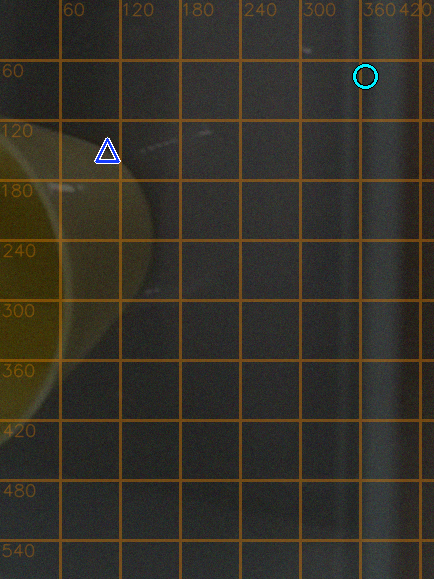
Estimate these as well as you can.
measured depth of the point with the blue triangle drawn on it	23.6 cm.
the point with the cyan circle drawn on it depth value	21.4 cm.
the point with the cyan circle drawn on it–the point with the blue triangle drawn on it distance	7.9 cm.
